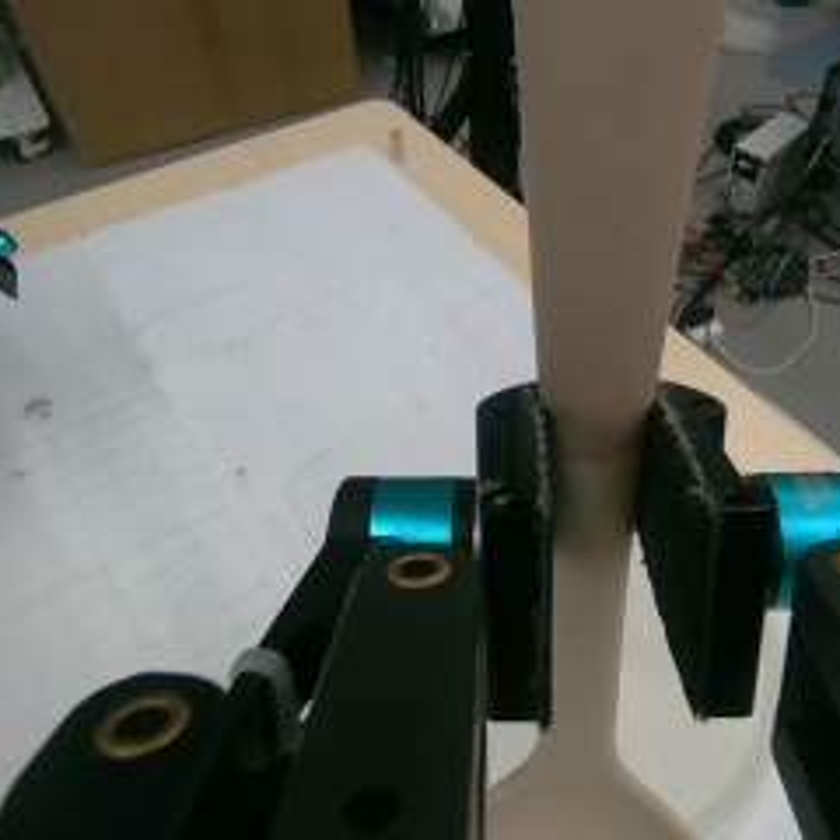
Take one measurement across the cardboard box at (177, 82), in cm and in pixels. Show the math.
Real size ≈ 74.8 cm
Edges: (43, 82), (355, 82)
Size in pixels = 355 - 43 = 312 px
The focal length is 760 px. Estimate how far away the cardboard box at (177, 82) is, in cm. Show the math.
Distance = focal length * real size / size in pixels = 760 * 74.8 / 312 = 182.2 cm
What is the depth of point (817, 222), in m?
1.639
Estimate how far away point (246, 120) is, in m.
2.004
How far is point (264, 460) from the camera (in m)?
0.471
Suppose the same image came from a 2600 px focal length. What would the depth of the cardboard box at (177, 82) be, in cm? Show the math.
Distance = focal length * real size / size in pixels = 2600 * 74.8 / 312 = 623.3 cm
